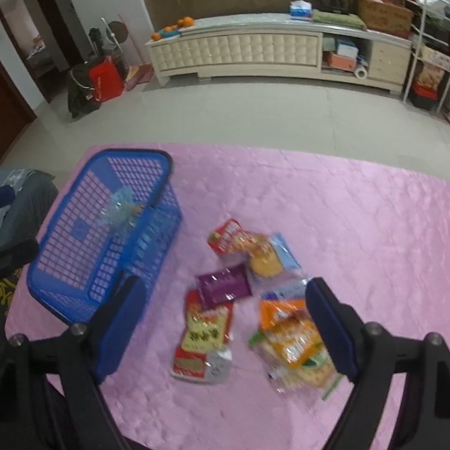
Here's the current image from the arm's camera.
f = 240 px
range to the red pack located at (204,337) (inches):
11.5
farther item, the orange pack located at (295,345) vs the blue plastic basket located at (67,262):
blue plastic basket
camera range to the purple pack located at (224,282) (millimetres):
333
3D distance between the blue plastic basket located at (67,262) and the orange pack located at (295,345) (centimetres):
36.3
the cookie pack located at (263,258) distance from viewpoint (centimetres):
32.6
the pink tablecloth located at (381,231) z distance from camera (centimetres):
33.4
